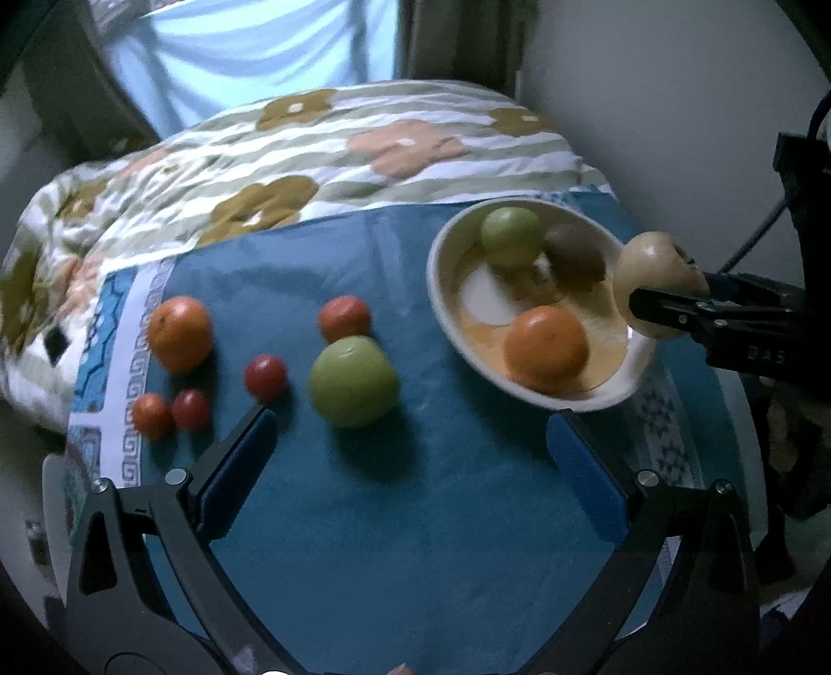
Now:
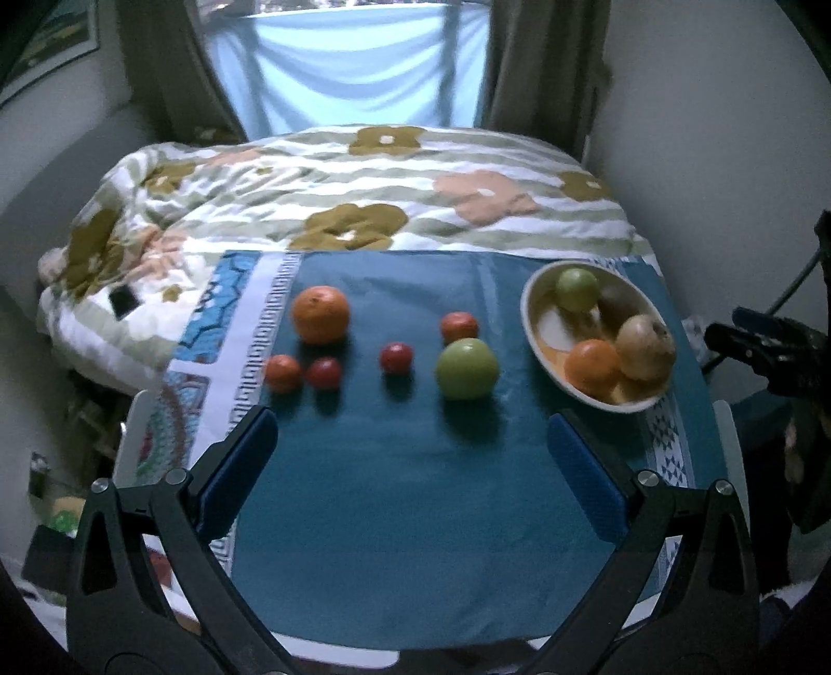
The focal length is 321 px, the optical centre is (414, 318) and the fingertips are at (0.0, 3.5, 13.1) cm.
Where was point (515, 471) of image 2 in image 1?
[448, 512]
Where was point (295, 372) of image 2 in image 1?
[160, 413]
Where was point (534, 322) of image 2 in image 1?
[451, 292]
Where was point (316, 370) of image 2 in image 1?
[180, 407]
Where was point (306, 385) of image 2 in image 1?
[179, 427]
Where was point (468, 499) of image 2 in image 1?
[389, 557]
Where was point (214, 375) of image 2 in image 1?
[103, 425]
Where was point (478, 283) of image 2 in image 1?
[374, 249]
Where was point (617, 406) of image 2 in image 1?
[582, 401]
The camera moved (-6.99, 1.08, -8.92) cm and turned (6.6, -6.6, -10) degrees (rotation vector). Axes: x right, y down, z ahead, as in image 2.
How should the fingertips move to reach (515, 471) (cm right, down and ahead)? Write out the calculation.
In image 1: (448, 512)
Lens distortion: large, but it has little effect on this depth
With the camera's turn undone = (448, 512) rotated by (-6.6, 6.6, 10) degrees = (449, 576)
Shift in y = 576 - 471 = 105 px
Pixels from centre = 576 - 318 = 258 px
Depth = (focal length * move down - pixels from centre * move ahead) / shift = (321 * 1.08 - 258 * (-8.92)) / 105 = (346.68 - (-2301.36)) / 105 = 2648.04 / 105 = 25.2 cm
Right of the camera: about 9.1 cm
Down from the camera: about 13.6 cm
From the fingertips = (right, down, depth) - fingertips = (9.1, 13.6, 25.2) - (0.0, 3.5, 13.1) = (9.1, 10.1, 12.1) cm
Between the fingers? no
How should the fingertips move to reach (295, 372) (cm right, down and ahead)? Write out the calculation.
In image 1: (160, 413)
Lens distortion: too large to triangulate
Estimated depth: about 27.6 cm
Right of the camera: about -10.8 cm
Down from the camera: about 4.9 cm
From the fingertips = (right, down, depth) - fingertips = (-10.8, 4.9, 27.6) - (0.0, 3.5, 13.1) = (-10.8, 1.4, 14.5) cm
Between the fingers? no
